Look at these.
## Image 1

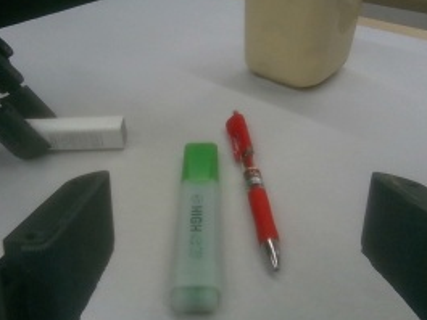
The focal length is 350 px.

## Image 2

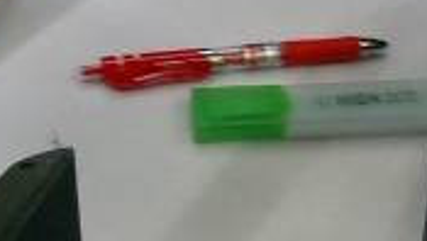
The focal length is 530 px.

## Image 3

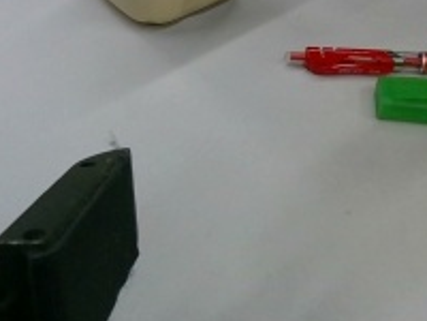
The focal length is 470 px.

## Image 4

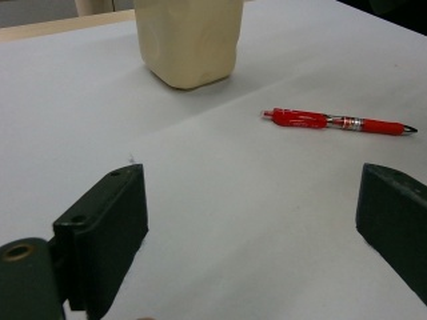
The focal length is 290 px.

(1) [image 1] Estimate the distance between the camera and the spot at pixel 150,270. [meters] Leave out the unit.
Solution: 0.185
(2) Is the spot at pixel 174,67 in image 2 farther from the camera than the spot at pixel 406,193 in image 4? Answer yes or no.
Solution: Yes.
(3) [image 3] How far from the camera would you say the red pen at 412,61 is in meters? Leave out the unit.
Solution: 0.252
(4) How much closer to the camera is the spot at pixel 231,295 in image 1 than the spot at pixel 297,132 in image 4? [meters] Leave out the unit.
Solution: 0.089
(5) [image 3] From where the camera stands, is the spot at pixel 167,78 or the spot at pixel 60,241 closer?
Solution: spot at pixel 60,241
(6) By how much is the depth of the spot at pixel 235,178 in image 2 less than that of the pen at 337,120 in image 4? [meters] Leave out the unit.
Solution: 0.046
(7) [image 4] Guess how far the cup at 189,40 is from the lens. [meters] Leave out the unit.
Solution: 0.253
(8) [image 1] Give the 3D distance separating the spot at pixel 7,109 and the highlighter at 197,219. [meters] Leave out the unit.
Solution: 0.149
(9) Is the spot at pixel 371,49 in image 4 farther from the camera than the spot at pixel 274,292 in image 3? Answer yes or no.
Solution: Yes.
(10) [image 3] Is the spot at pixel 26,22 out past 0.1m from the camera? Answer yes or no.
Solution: Yes.
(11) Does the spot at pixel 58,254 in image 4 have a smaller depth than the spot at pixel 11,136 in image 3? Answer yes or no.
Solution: Yes.
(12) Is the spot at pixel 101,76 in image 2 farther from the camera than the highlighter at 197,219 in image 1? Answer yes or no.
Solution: Yes.
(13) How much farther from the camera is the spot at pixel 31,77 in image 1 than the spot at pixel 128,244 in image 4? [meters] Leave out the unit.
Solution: 0.278
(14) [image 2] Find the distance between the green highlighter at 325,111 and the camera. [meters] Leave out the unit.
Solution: 0.227
